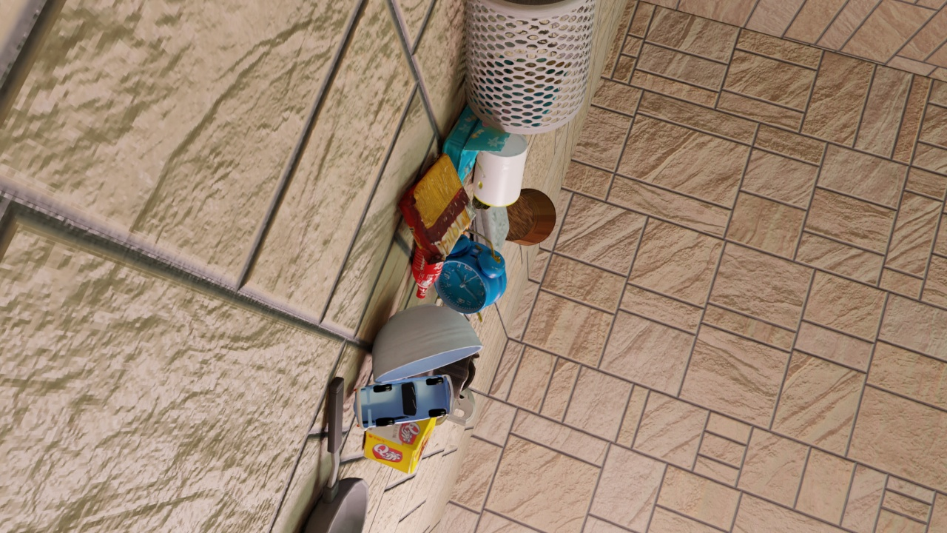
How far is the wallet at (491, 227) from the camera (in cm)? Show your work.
Endpoints: (500, 207), (501, 253)
Physical size ~ 8.6 cm
Size in the image = sqrt((501 - 500)**2 + (253 - 207)**2) = 46 px
Focal length ~ 680 px
Depth = focal length * physical size / size in the image = 680 * 8.6 / 46 = 127.1 cm
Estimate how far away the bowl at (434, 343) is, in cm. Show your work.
Endpoints: (372, 374), (479, 338)
Physical size ~ 14.8 cm
Size in the image = sqrt((479 - 372)**2 + (374 - 338)**2) = 113 px
Depth = focal length * physical size / size in the image = 680 * 14.8 / 113 = 89.1 cm
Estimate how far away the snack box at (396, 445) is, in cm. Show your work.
Endpoints: (363, 436), (431, 435)
Physical size ~ 10.5 cm
Size in the image = sqrt((431 - 363)**2 + (436 - 435)**2) = 68 px
Depth = focal length * physical size / size in the image = 680 * 10.5 / 68 = 105.0 cm
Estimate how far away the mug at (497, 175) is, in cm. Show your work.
Endpoints: (510, 134), (497, 206)
Physical size ~ 12.3 cm
Size in the image = sqrt((510 - 497)**2 + (206 - 134)**2) = 73 px
Depth = focal length * physical size / size in the image = 680 * 12.3 / 73 = 114.6 cm
